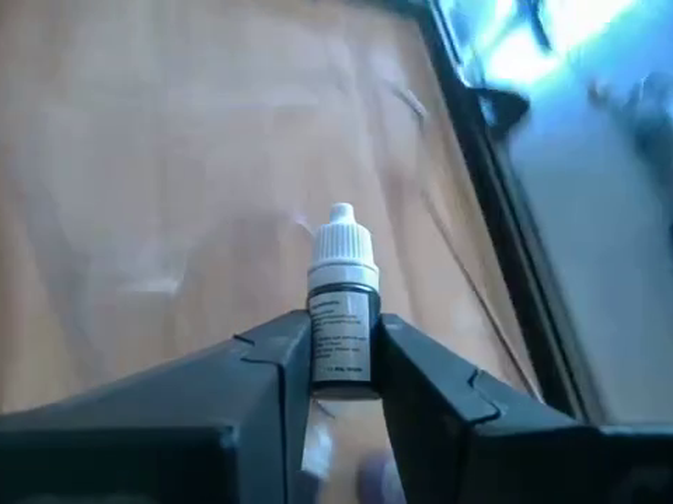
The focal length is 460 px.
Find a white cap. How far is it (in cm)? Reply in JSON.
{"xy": [341, 251], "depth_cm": 10.5}
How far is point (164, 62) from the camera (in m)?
0.282
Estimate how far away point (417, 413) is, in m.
0.075
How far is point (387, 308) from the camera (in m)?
0.282
